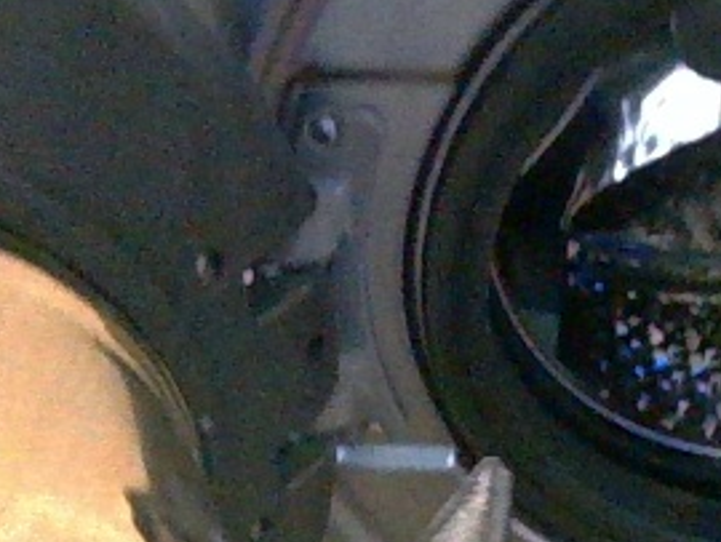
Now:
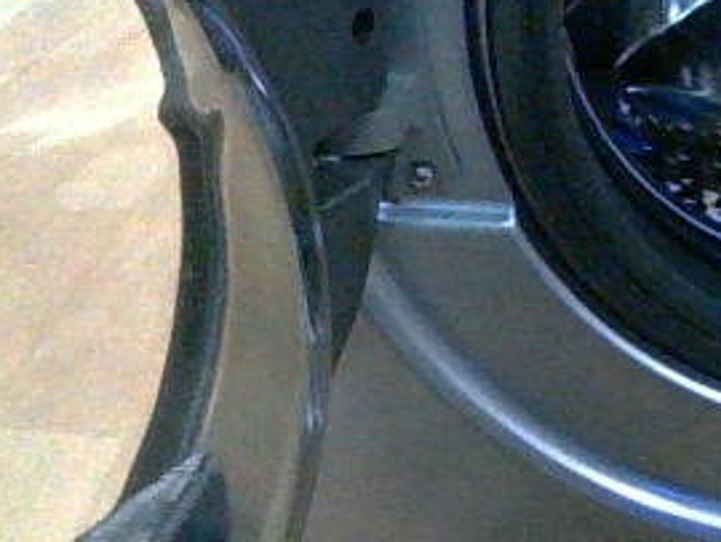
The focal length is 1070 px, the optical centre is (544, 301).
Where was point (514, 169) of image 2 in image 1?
[453, 418]
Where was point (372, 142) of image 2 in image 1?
[326, 426]
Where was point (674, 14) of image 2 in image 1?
[619, 170]
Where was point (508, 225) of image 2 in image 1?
[449, 465]
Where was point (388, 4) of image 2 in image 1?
[338, 314]
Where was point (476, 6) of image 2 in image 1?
[414, 305]
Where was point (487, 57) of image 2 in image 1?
[425, 340]
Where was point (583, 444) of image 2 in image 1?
out of view
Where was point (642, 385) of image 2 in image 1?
out of view
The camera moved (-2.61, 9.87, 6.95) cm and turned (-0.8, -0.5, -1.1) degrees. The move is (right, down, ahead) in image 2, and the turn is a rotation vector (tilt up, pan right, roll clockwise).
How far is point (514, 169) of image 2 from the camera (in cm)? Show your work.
In image 1: (453, 418)
Lens distortion: small
With the camera's turn undone = (453, 418) rotated by (0.8, 0.5, 1.1) degrees = (460, 401)
Parallax in y = 401 − 169 = 232 px
Pixels from centre = 401 − 301 = 100 px
Depth = (focal length × move down − pixels from centre × move ahead) / parallax = (1070 × 9.87 − 100 × 6.95) / 232 = (10560.9 − 695) / 232 = 9865.9 / 232 = 42.5 cm
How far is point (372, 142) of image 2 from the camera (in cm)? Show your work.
In image 1: (326, 426)
Lens distortion: small
With the camera's turn undone = (326, 426) rotated by (0.8, 0.5, 1.1) degrees = (334, 407)
Parallax in y = 407 − 142 = 265 px
Pixels from centre = 407 − 301 = 106 px
Depth = (focal length × move down − pixels from centre × move ahead) / parallax = (1070 × 9.87 − 106 × 6.95) / 265 = (10560.9 − 736.7) / 265 = 9824.2 / 265 = 37.1 cm
